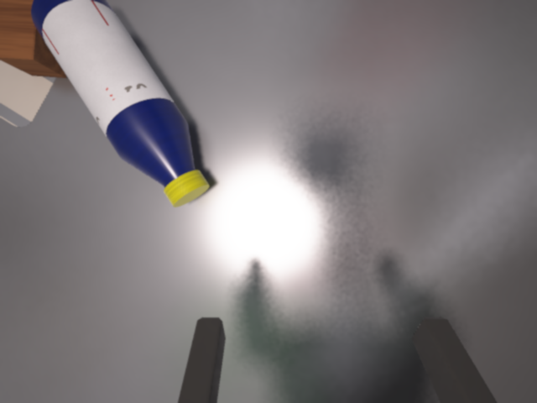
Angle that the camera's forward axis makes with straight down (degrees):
4
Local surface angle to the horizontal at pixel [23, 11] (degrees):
0
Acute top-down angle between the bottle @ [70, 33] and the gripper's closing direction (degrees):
56
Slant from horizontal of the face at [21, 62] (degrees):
89
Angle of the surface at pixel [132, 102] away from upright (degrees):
70
